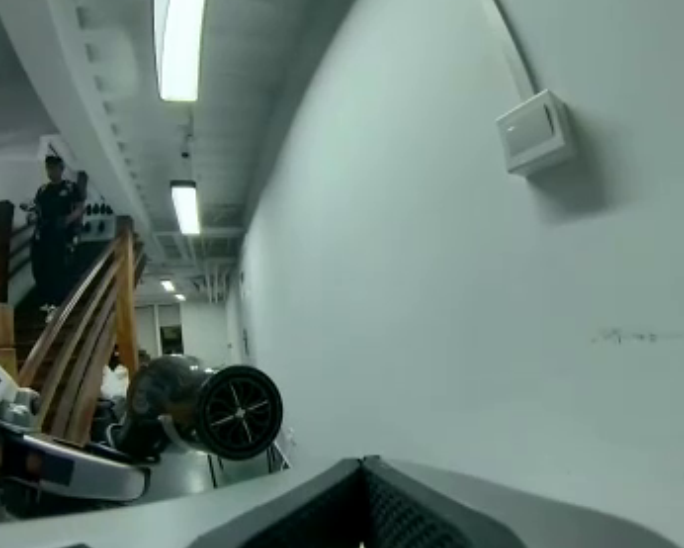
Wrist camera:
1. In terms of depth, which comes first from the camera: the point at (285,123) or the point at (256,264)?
point at (285,123)
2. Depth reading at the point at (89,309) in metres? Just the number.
1.67
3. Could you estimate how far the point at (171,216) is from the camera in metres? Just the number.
3.34
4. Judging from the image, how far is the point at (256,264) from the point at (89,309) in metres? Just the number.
1.33
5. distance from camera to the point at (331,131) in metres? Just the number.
1.03
